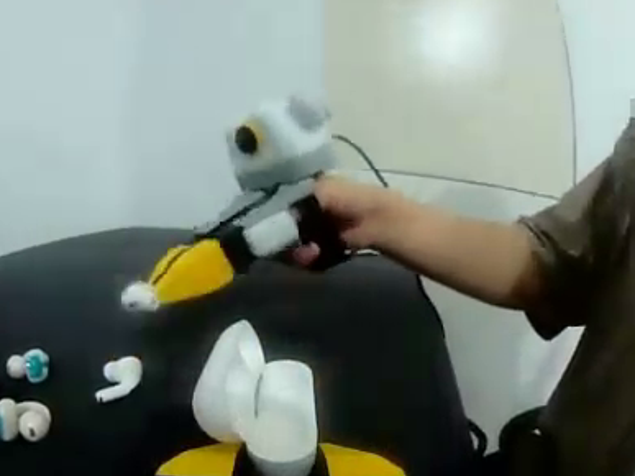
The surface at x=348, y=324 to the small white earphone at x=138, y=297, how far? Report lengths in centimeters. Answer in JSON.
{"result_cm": 15.4}
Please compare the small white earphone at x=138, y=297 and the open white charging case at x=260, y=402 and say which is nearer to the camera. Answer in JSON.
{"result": "open white charging case"}
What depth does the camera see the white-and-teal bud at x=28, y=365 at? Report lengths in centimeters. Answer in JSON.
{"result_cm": 12.9}
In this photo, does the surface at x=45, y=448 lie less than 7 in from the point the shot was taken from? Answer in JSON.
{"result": true}
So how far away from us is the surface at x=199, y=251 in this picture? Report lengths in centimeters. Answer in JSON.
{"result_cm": 19.0}
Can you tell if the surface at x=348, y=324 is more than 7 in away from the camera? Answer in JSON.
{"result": true}
